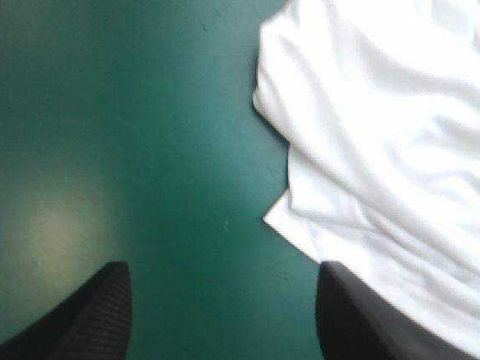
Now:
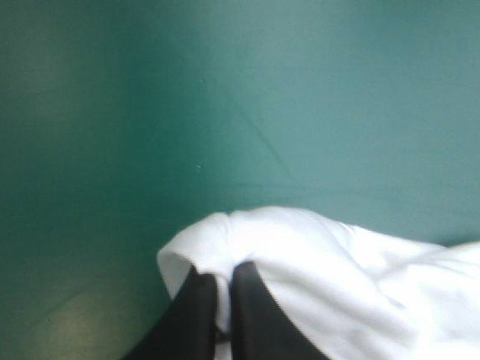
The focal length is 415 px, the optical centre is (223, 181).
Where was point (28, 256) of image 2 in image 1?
out of view
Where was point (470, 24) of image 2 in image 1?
out of view
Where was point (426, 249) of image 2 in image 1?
out of view
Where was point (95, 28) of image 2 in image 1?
out of view
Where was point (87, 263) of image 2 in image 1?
out of view
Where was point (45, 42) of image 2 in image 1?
out of view
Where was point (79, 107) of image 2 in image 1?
out of view
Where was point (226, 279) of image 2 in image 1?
moved
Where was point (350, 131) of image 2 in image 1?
out of view
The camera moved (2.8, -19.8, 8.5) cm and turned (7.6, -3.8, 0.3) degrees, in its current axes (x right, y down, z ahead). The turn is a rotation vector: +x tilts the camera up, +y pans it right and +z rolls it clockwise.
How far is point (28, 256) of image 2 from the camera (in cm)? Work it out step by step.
Match in image 1: out of view, so can't triangulate
Estimated depth: about 22.3 cm
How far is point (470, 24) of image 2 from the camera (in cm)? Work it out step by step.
Match in image 1: out of view, so can't triangulate
Estimated depth: about 22.4 cm
